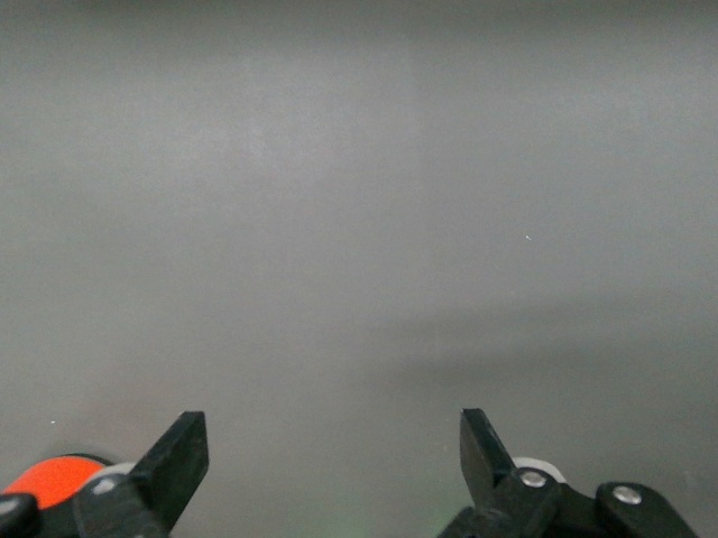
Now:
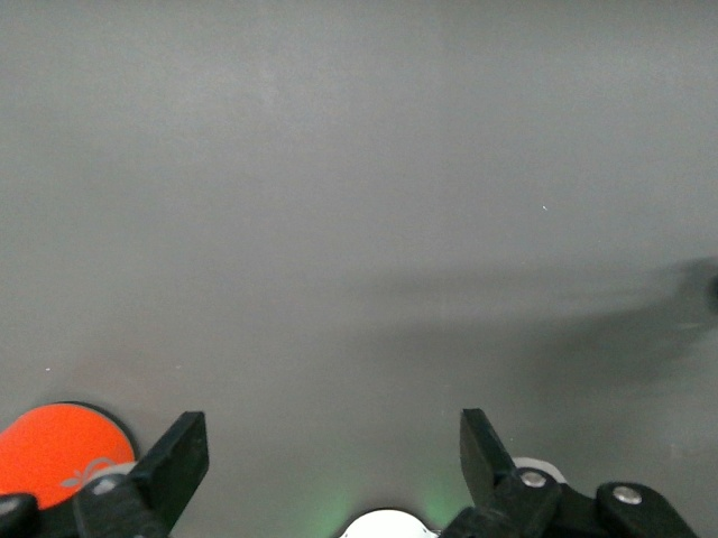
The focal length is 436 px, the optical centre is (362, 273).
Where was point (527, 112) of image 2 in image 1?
[502, 149]
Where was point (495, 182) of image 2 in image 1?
[477, 215]
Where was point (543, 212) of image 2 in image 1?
[527, 242]
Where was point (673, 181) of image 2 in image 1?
[651, 204]
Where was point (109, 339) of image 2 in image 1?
[112, 388]
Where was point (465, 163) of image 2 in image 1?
[446, 199]
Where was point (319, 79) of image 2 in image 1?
[303, 131]
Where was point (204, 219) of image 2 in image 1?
[201, 266]
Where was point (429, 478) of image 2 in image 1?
[437, 518]
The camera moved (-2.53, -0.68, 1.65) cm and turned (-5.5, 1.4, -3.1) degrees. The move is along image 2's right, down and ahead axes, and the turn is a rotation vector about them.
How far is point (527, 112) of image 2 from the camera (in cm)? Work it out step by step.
Match in image 1: (502, 149)
Lens distortion: small
Without the rotation = (502, 149) rotated by (5.5, -1.4, 3.1) degrees = (502, 111)
Parallax in x = 502 - 527 = -25 px
Pixels from centre = 502 - 362 = 140 px
Depth = (focal length · move right - pixels from centre · move ahead) / parallax = (436 · (-2.53) - 140 · 1.65) / (-25) = (-1103.08 - 231) / (-25) = -1334.08 / (-25) = 53.4 cm
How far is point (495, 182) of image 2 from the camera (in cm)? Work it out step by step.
Match in image 1: (477, 215)
Lens distortion: small
Without the rotation = (477, 215) rotated by (5.5, -1.4, 3.1) degrees = (472, 178)
Parallax in x = 472 - 495 = -23 px
Pixels from centre = 472 - 362 = 110 px
Depth = (focal length · move right - pixels from centre · move ahead) / parallax = (436 · (-2.53) - 110 · 1.65) / (-23) = (-1103.08 - 181.5) / (-23) = -1284.58 / (-23) = 55.9 cm
